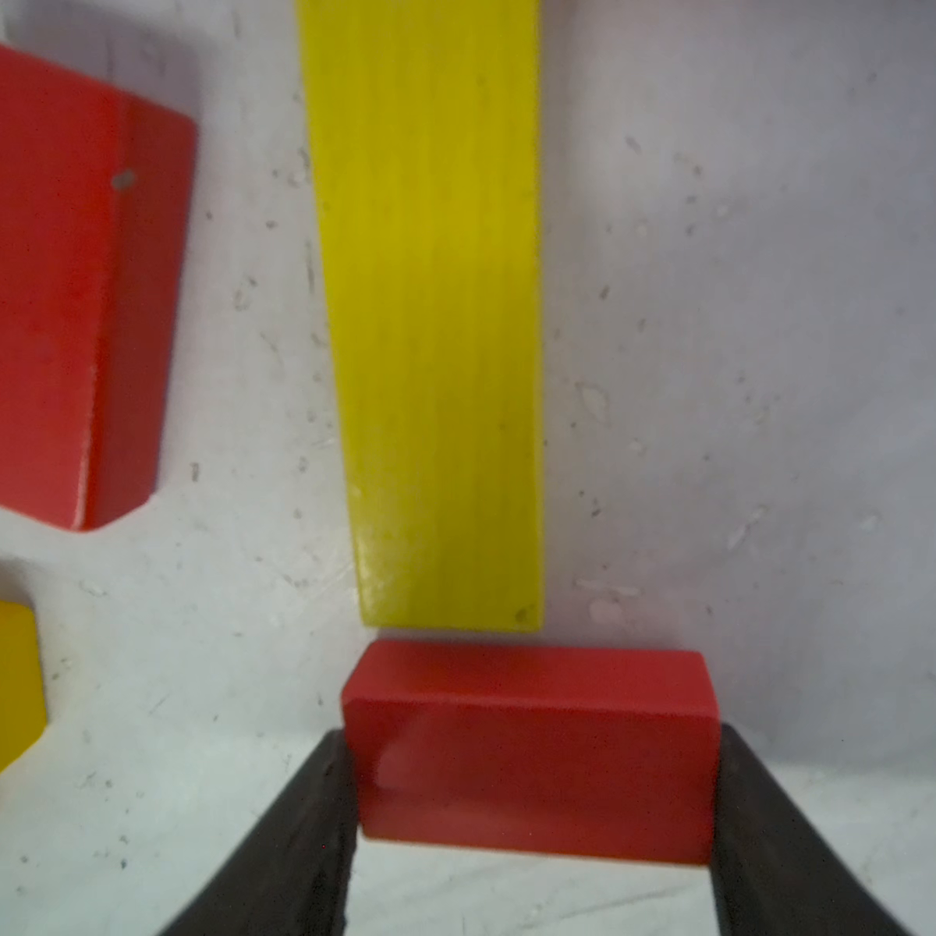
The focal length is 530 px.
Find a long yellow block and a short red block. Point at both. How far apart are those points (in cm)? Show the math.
Long yellow block: pixel (435, 310), depth ≈ 7.0 cm
Short red block: pixel (530, 761), depth ≈ 8.6 cm
Gap in the image plane ≈ 6.6 cm
Depth gap = 8.6 - 7.0 = 1.6 cm
Total distance = √(gap in the image plane² + depth gap²) = √(6.6² + 1.6²) = 6.8 cm
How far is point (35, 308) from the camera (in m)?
0.07
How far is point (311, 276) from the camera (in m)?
0.08
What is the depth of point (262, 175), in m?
0.08
